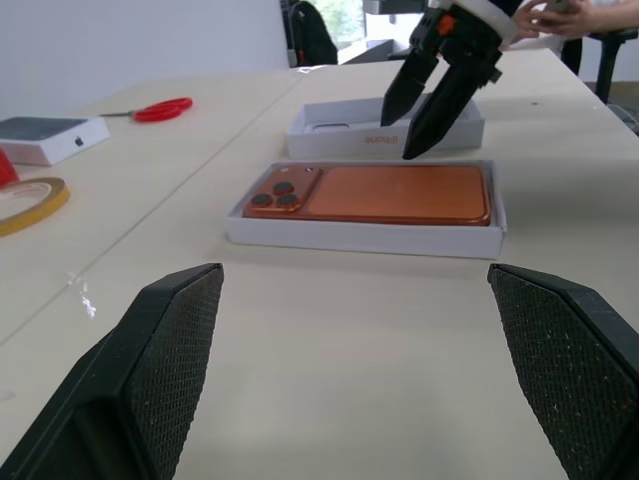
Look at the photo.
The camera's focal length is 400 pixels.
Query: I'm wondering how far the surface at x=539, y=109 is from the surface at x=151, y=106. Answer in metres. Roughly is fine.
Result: 0.54m.
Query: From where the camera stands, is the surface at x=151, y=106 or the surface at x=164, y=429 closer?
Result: The surface at x=164, y=429.
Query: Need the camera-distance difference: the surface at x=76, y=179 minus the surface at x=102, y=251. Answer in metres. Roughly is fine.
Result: 0.13m.
